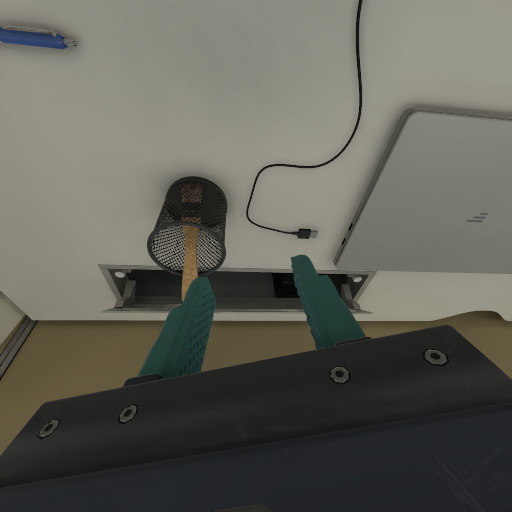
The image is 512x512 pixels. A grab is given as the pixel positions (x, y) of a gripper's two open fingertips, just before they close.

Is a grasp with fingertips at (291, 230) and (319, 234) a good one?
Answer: No

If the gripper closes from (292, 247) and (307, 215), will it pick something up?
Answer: Yes

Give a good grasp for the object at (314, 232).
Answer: [[298, 242], [302, 222]]

